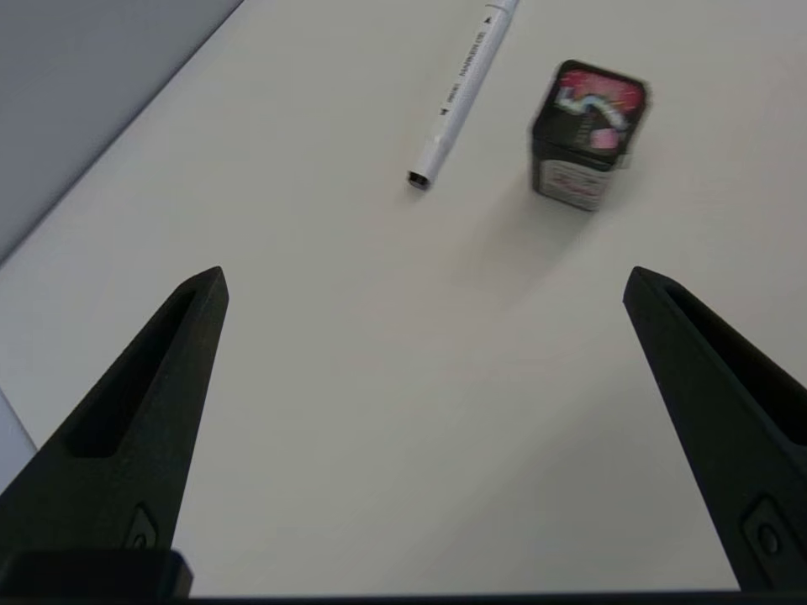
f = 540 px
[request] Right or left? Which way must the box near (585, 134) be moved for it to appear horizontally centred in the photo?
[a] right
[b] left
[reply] [b] left
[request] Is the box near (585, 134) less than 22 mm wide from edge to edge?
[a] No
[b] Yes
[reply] [a] No
